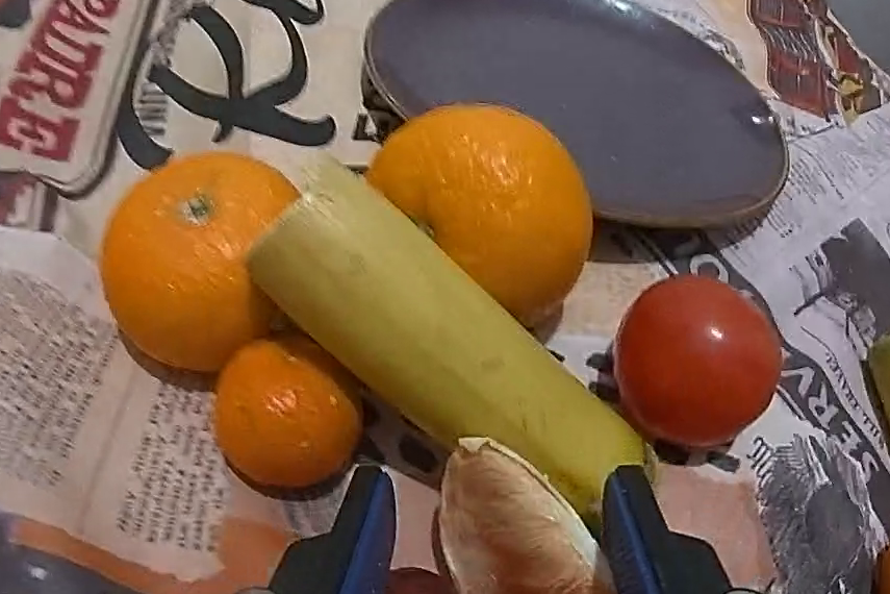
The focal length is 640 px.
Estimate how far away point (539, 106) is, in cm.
26.7
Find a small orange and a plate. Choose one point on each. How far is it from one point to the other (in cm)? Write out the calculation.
Small orange: pixel (289, 414), depth ≈ 13.8 cm
Plate: pixel (670, 137), depth ≈ 27.7 cm
Offset in the image plane ≈ 16.3 cm
Depth offset = 27.7 − 13.8 = 13.9 cm
Distance = √(offset in the image plane² + depth offset²) = √(16.3² + 13.9²) = 21.4 cm
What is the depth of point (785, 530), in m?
0.17
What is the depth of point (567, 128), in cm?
26.2
